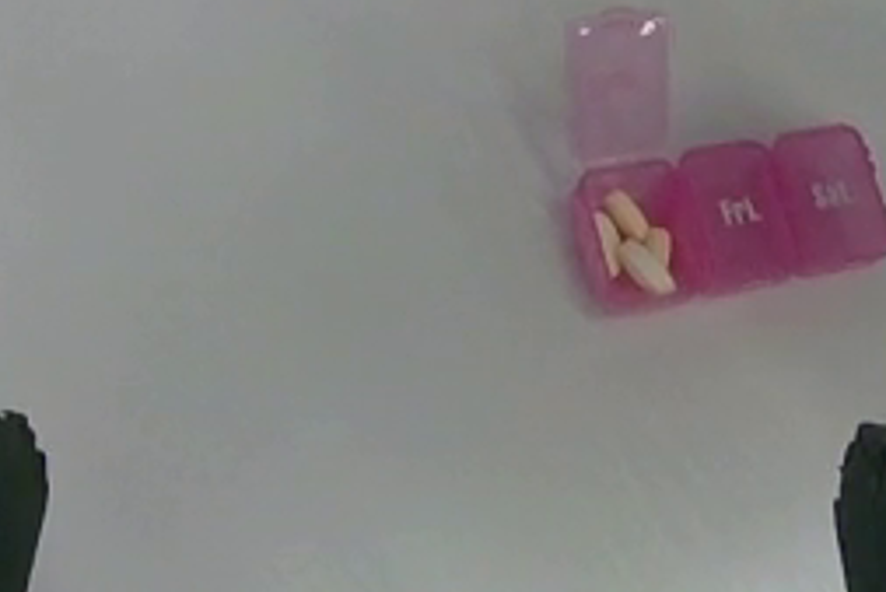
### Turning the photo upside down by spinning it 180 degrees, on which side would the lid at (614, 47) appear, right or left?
Left

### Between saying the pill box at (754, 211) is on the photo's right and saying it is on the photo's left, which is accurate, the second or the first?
The first

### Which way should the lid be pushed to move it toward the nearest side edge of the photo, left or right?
Right

